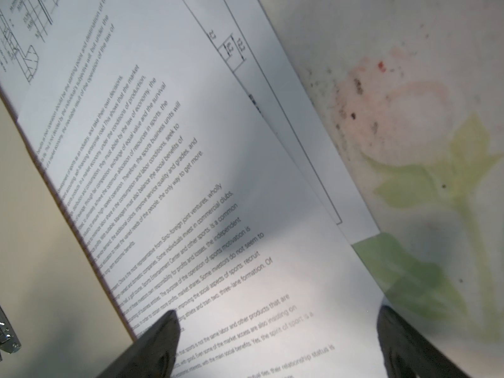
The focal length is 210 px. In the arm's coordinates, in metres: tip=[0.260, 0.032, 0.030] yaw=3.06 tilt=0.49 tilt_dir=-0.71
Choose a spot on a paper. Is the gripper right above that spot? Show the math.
Paper: pixel (211, 237)
Where the gripper would land: (285, 294)
Error right in the image: about -0.043 m
Error up in the image: about 0.024 m
Image right, in the arm's axes = (cos(yaw), sin(yaw)) = (cos(3.06), sin(3.06)) = (-0.997, 0.082)
Image up, in the arm's axes = (-sin(yaw), cos(yaw)) = (-0.082, -0.997)
Move = error right * image right + error up * image up = -0.043 * (-0.997, 0.082) + 0.024 * (-0.082, -0.997) = (0.041, -0.027) m
Goal = tip + move = (0.260, 0.032) + (0.041, -0.027) = (0.301, 0.005) m
Distance to move = sqrt(0.041^2 + (-0.027)^2) = 0.049 m
Lined up (within 0.02 m)? 0.049 >= 0.02, so no
